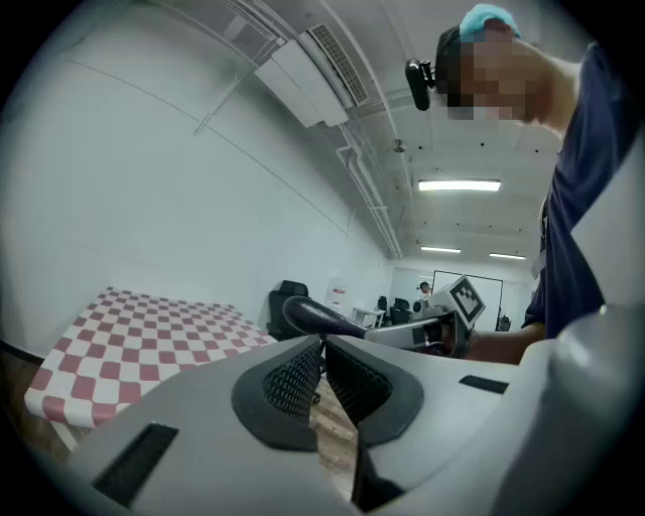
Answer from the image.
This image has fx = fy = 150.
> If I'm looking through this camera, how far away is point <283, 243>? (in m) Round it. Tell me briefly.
Depth: 1.7 metres.
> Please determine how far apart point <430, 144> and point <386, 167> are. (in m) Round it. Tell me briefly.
About 1.0 metres, straight-line.
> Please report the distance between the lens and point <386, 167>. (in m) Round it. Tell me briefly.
Depth: 2.7 metres.
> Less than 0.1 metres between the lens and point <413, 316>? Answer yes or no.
no
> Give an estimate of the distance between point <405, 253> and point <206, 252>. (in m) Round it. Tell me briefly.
About 5.8 metres, straight-line.
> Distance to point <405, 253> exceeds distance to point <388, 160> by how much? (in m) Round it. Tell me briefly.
Approximately 2.8 metres.
